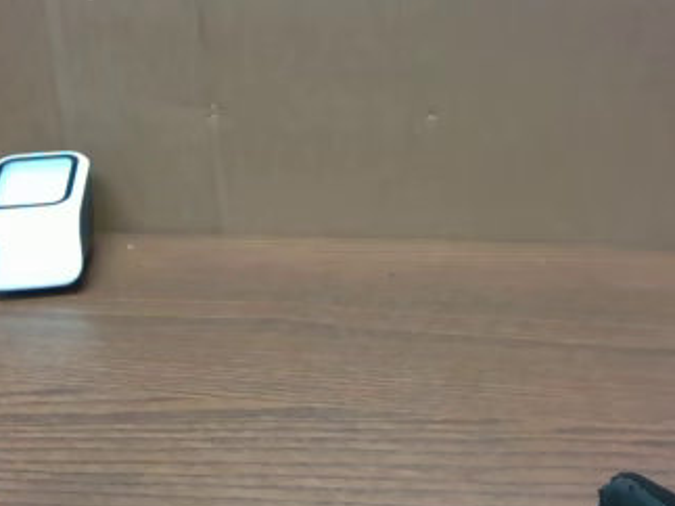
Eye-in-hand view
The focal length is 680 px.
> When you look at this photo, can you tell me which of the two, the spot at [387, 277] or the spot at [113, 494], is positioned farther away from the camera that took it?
The spot at [387, 277].
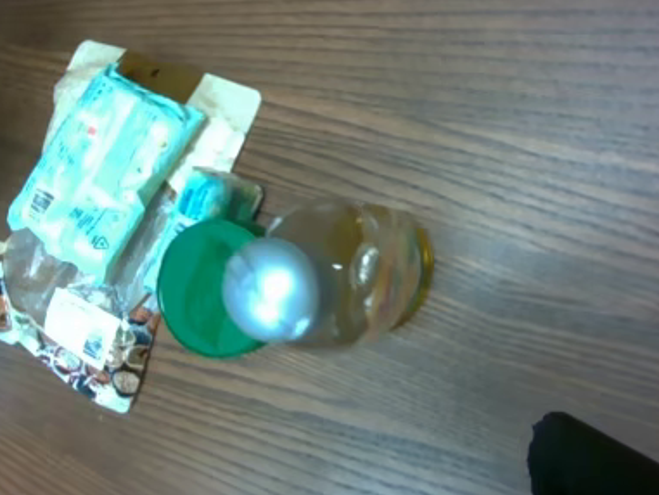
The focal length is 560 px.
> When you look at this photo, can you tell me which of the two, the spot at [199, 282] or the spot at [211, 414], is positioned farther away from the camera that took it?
The spot at [211, 414].
